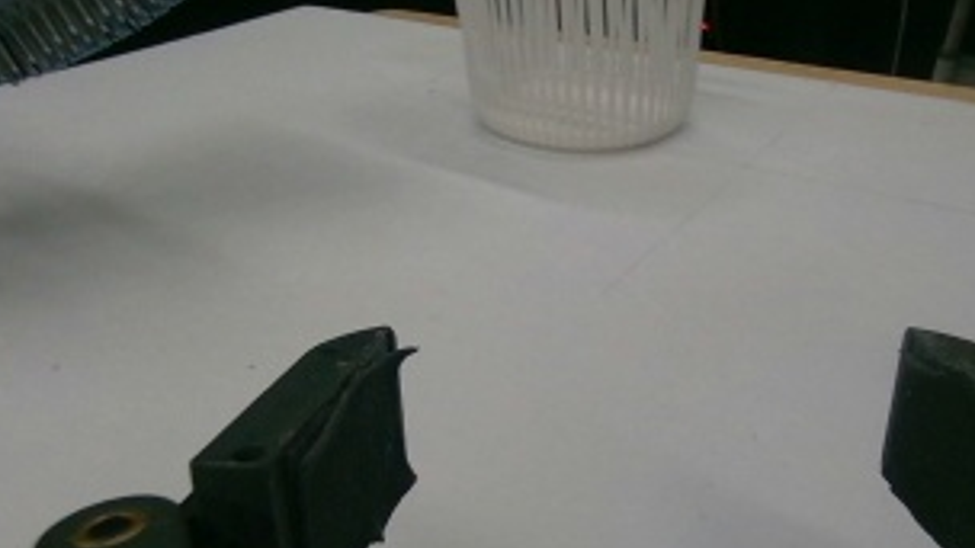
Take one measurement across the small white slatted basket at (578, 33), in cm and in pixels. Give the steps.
Actual size ~ 11.7 cm
Edges: (466, 59), (694, 59)
Size in pixels = 694 - 466 = 228 px
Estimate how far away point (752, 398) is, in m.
0.21
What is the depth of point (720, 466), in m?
0.19
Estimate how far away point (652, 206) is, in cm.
31.2
